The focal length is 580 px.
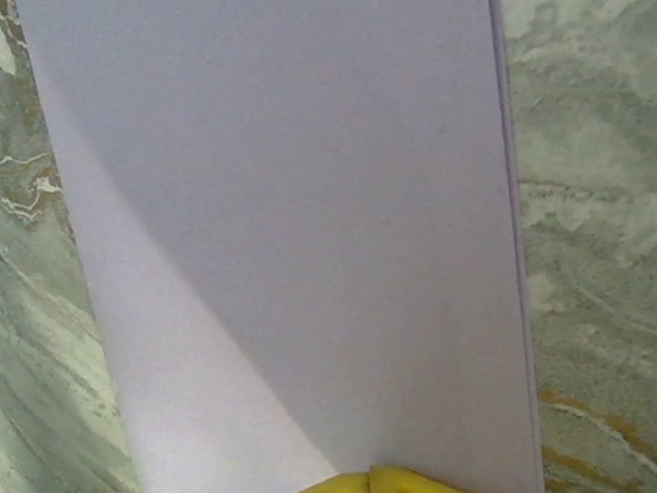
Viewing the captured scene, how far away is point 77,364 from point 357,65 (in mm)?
110

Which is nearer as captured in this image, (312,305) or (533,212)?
(533,212)

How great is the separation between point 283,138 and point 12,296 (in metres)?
0.112

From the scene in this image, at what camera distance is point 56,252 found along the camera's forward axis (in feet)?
0.471

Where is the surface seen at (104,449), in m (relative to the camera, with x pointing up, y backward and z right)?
(-0.052, -0.148, -0.057)

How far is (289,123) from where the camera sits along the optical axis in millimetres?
91

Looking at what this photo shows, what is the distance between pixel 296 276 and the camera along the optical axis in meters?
0.095

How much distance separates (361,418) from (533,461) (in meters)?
0.028

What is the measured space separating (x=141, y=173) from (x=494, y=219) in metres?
0.073

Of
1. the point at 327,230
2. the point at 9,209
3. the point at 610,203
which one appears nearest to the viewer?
the point at 610,203

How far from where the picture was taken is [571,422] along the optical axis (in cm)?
7.0

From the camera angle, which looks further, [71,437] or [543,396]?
[71,437]

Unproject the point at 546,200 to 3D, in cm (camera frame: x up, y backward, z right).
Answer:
(0.5, -6.8, 2.6)

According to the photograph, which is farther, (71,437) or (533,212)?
(71,437)

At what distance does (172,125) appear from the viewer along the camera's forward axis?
0.354 ft

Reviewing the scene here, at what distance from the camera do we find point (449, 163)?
7.5 centimetres

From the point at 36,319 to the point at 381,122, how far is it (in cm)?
12.0

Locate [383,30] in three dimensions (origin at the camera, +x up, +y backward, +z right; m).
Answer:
(0.029, -0.078, 0.007)

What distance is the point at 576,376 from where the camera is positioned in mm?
69

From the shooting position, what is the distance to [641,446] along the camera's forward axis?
2.57 inches

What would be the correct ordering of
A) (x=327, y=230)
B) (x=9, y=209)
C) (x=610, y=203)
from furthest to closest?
(x=9, y=209) → (x=327, y=230) → (x=610, y=203)

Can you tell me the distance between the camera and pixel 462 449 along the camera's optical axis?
0.266 ft
